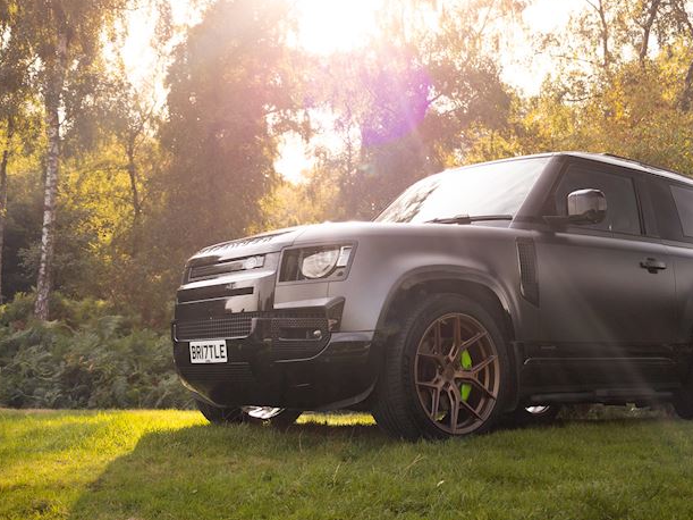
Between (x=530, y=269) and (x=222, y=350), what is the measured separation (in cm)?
213

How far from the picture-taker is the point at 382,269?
5.09 m

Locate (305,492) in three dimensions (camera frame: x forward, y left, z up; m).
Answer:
(4.04, 0.19, -1.11)

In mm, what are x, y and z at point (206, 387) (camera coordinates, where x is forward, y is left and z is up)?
(5720, 933, -857)

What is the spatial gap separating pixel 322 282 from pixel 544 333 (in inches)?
66.9

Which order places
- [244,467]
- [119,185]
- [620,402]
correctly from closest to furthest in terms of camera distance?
[244,467], [620,402], [119,185]

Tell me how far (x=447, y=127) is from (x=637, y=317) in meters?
27.3

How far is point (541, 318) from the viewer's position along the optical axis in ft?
18.9

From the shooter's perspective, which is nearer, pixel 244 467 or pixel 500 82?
pixel 244 467

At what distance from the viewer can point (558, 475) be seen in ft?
14.2

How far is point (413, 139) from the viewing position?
32.5m

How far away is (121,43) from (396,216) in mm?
19846

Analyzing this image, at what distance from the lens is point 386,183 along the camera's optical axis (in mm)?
32277

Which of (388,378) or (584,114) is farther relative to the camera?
(584,114)

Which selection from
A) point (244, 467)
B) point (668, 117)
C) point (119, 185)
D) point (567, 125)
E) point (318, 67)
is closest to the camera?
point (244, 467)

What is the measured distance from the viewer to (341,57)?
30.9 m

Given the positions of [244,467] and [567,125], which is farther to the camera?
[567,125]

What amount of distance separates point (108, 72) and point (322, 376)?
21.0 metres

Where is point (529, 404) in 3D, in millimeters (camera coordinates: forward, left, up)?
(5886, -1287, -1019)

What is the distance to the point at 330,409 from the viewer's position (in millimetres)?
5196

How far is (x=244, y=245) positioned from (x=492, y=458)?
2.17 m

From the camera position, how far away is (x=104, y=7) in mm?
22421

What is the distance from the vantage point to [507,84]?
3278 cm
